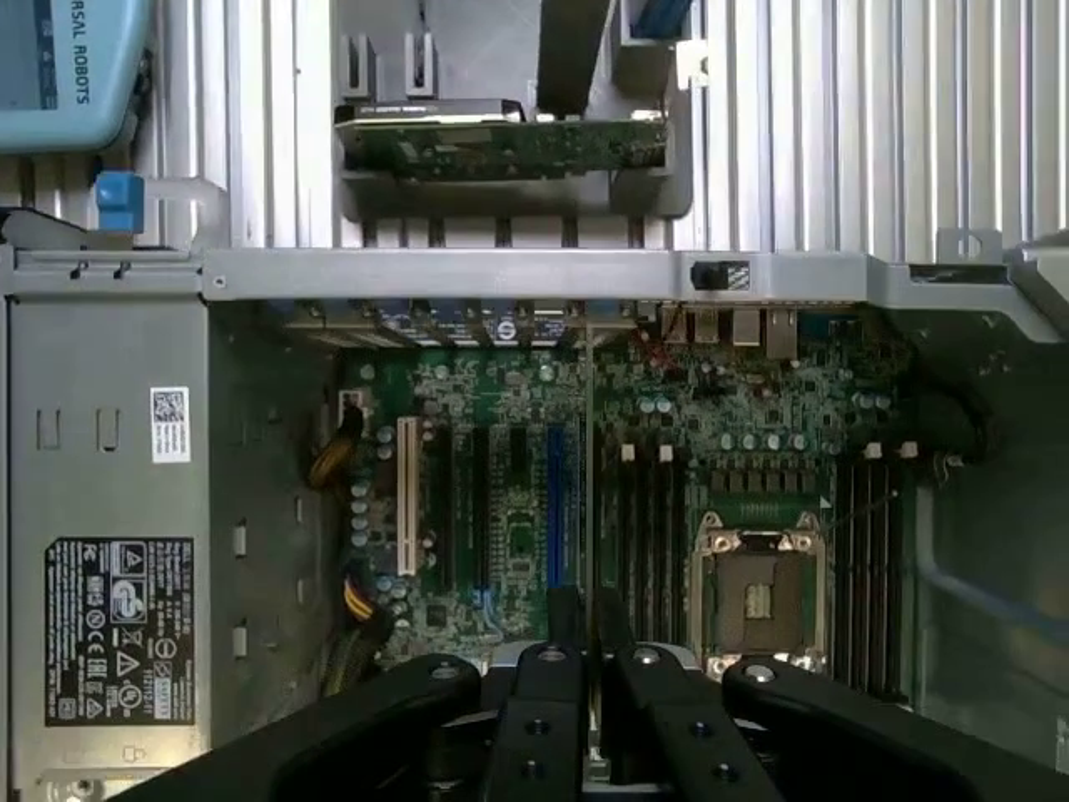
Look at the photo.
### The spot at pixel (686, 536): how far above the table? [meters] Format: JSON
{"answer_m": 0.020}

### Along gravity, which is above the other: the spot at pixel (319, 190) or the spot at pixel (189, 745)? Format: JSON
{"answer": "spot at pixel (189, 745)"}

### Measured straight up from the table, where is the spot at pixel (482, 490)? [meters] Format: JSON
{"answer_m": 0.022}

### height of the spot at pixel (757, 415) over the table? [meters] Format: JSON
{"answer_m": 0.020}

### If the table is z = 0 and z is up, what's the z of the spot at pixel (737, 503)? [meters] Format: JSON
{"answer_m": 0.020}

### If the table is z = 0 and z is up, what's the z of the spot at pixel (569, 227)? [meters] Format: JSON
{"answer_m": 0.000}

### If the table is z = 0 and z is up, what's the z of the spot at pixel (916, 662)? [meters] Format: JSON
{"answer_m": 0.023}

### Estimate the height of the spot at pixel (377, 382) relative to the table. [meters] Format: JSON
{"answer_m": 0.019}

